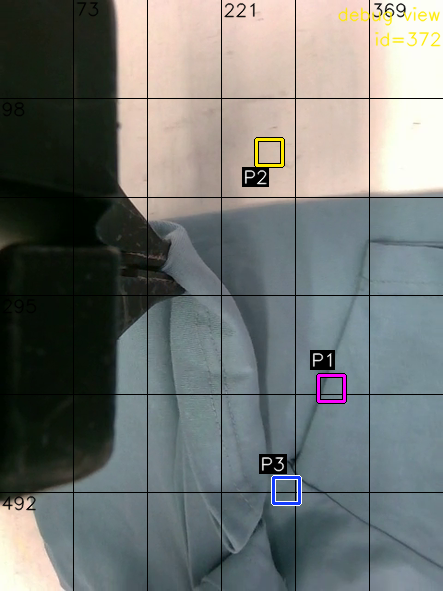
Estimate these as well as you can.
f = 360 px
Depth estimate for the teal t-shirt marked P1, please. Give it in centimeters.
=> 18.2 cm
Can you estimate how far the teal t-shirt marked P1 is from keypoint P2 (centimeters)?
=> 12.1 cm
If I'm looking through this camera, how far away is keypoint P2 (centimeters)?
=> 17.6 cm
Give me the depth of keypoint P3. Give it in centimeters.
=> 19.6 cm
